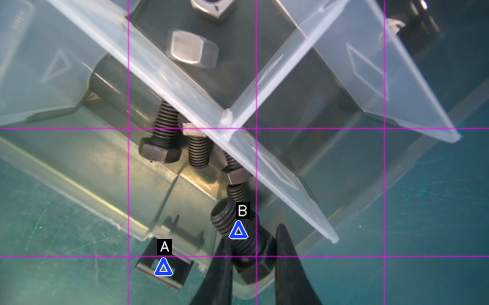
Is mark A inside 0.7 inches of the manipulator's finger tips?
No

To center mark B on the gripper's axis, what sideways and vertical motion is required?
0.1 inches to the left / 1.1 inches up

